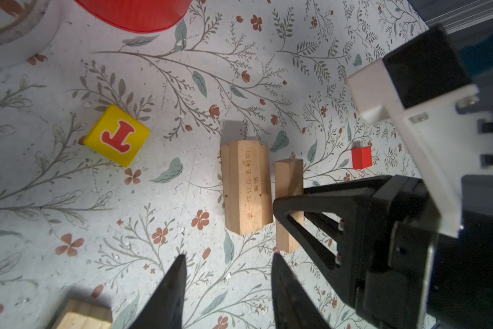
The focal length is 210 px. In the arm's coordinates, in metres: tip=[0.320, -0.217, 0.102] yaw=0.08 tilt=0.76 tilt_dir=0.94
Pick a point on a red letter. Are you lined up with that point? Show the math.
Red letter: pixel (126, 129)
Where the gripper would land if lowered vertically: (169, 223)
Offset right in the image ≈ -0.037 m
Offset up in the image ≈ 0.066 m
Image right, in the arm's axes = (cos(yaw), sin(yaw)) = (cos(0.08), sin(0.08)) = (0.997, 0.080)
Image up, in the arm's axes = (-sin(yaw), cos(yaw)) = (-0.080, 0.997)
Move = offset right × image right + offset up × image up = -0.037 × (0.997, 0.080) + 0.066 × (-0.080, 0.997) = (-0.042, 0.063) m
New position = tip + move = (0.320, -0.217) + (-0.042, 0.063) = (0.278, -0.154) m
Length of the move = √((-0.042)² + 0.063²) = 0.076 m
Lined up (within 0.02 m)? 0.076 ≥ 0.02, so no
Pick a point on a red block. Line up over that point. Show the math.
Red block: pixel (360, 153)
Where the gripper would land if lowered vertically: (169, 223)
Offset right in the image ≈ 0.288 m
Offset up in the image ≈ 0.062 m
Image right, in the arm's axes = (cos(yaw), sin(yaw)) = (cos(0.08), sin(0.08)) = (0.997, 0.080)
Image up, in the arm's axes = (-sin(yaw), cos(yaw)) = (-0.080, 0.997)
Move = offset right × image right + offset up × image up = 0.288 × (0.997, 0.080) + 0.062 × (-0.080, 0.997) = (0.282, 0.085) m
New position = tip + move = (0.320, -0.217) + (0.282, 0.085) = (0.602, -0.132) m
Length of the move = √(0.282² + 0.085²) = 0.295 m
Lined up already (within 0.02 m)? 0.295 ≥ 0.02, so no
